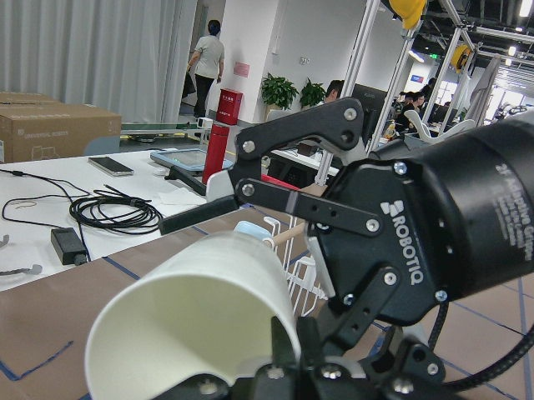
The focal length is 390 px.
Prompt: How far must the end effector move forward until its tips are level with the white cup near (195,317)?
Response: 0.04 m

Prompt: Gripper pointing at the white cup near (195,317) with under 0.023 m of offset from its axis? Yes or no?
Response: No

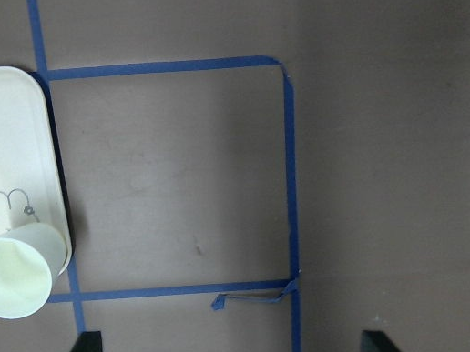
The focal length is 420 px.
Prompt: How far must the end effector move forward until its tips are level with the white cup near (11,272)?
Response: 0.27 m

